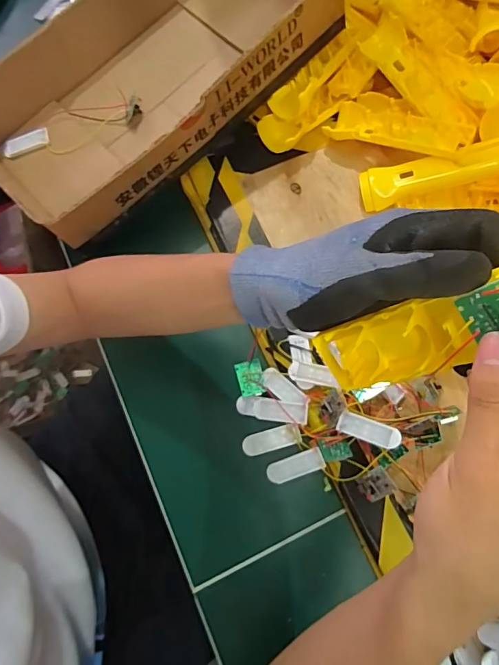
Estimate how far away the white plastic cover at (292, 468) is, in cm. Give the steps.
Edge pixels: (267, 476), (323, 456)
Real size ≈ 5.8 cm
Size in pixels = √((323 - 267)² + (476 - 456)²) = 59 px
Focal length ≈ 440 px
Depth = focal length × real size / size in pixels = 440 × 5.8 / 59 = 43.3 cm
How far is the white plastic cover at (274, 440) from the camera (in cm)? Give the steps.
Edge pixels: (242, 448), (299, 431)
Real size ≈ 6.0 cm
Size in pixels = √((299 - 242)² + (448 - 431)²) = 59 px
Depth = focal length × real size / size in pixels = 440 × 6.0 / 59 = 44.7 cm
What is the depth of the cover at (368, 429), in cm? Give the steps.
Edge pixels: (338, 419), (401, 443)
Real size ≈ 6.3 cm
Size in pixels = √((401 - 338)² + (443 - 419)²) = 67 px
Depth = focal length × real size / size in pixels = 440 × 6.3 / 67 = 41.4 cm
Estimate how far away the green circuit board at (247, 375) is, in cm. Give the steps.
Edge pixels: (246, 361), (255, 396)
Real size ≈ 3.7 cm
Size in pixels = √((255 - 246)² + (396 - 361)²) = 36 px
Depth = focal length × real size / size in pixels = 440 × 3.7 / 36 = 45.2 cm
